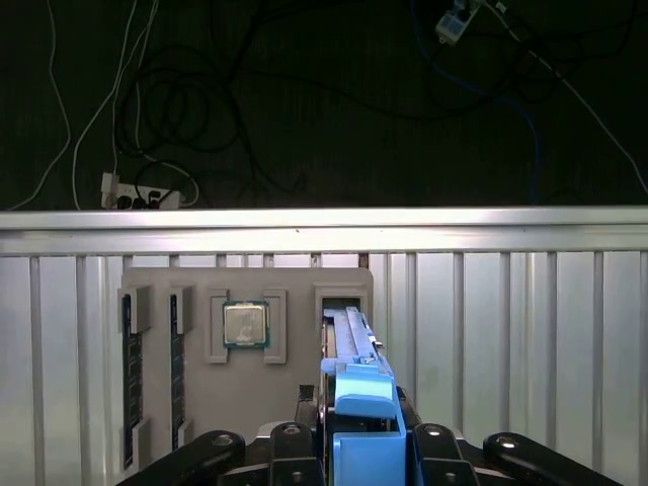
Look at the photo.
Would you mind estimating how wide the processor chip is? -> Around 3.5 centimetres across.
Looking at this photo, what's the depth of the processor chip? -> The processor chip sits about 31.6 centimetres away.
